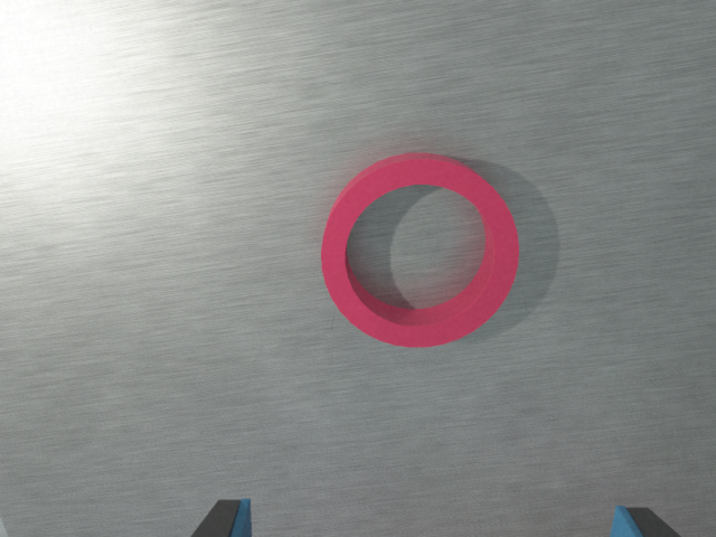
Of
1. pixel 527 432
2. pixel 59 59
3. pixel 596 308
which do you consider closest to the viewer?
pixel 59 59

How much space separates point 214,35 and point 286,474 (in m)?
0.260

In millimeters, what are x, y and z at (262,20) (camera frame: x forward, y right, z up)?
(283, -46, 120)

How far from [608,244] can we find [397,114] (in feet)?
0.442

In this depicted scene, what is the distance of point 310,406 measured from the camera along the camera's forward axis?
1.158 ft

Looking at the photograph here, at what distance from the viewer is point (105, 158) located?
1.003 ft

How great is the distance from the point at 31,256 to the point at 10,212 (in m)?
0.026

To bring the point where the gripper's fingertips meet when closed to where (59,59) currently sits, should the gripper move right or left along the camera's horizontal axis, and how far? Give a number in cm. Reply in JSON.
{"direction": "left", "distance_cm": 16.7}

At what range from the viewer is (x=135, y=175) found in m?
0.308

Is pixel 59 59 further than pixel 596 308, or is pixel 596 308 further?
pixel 596 308

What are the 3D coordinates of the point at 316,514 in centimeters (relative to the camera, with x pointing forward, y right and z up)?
(37.9, -2.7, -15.9)

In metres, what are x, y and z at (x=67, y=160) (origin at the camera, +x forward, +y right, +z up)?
(0.306, -0.152, 0.057)

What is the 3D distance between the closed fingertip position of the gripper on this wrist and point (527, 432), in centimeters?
22.4

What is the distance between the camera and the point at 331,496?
37.4 cm

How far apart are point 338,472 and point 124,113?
244 mm

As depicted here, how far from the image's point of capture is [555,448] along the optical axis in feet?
1.182

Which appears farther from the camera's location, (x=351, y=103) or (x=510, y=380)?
(x=510, y=380)

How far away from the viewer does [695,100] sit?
0.961 ft

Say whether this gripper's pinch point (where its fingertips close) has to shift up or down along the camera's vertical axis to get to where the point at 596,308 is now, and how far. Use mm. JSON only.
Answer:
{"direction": "up", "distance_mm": 43}

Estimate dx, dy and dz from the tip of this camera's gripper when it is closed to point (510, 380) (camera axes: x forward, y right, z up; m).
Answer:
(0.193, 0.071, -0.001)

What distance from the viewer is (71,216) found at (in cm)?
31.6

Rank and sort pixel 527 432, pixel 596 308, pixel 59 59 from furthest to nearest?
pixel 527 432
pixel 596 308
pixel 59 59

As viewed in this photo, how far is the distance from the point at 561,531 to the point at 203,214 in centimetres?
30.3

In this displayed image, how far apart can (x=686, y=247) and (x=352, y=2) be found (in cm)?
21.9

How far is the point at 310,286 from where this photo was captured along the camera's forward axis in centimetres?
32.8

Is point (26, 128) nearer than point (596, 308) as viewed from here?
Yes

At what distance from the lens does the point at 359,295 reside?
309 mm
